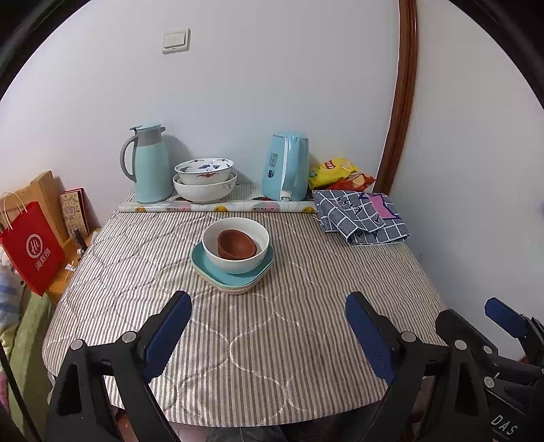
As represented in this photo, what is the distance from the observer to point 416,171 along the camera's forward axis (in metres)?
0.587

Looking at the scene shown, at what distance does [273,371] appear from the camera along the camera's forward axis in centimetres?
26.2

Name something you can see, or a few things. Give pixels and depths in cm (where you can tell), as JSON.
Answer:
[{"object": "striped table", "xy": [272, 347], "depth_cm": 29.3}, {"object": "larger white bowl", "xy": [204, 193], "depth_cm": 53.1}, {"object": "cream plate", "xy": [235, 291], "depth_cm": 35.1}, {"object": "blue-patterned bowl", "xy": [204, 172]}, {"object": "teal thermos jug", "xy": [150, 163], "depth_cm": 51.1}, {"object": "folded checked cloth", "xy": [360, 218], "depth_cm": 54.9}]

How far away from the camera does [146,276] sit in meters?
0.371

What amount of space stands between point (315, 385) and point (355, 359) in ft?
0.270

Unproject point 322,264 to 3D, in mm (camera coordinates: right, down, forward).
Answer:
(117, 61, 447)

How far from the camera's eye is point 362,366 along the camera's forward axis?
26.8cm

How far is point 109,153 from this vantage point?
0.564m

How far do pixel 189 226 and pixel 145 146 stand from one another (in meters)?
0.278

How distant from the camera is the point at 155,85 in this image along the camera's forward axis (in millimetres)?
470

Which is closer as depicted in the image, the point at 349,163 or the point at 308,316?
the point at 308,316

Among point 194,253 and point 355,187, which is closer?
point 194,253

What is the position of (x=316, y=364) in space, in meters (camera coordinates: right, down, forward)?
(0.074, 0.196, 0.273)

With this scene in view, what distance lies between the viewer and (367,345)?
8.1 centimetres

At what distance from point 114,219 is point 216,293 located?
43.2cm

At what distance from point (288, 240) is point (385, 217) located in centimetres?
31.3

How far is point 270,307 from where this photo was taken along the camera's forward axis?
35.1 cm

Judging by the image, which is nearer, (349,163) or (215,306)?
(215,306)
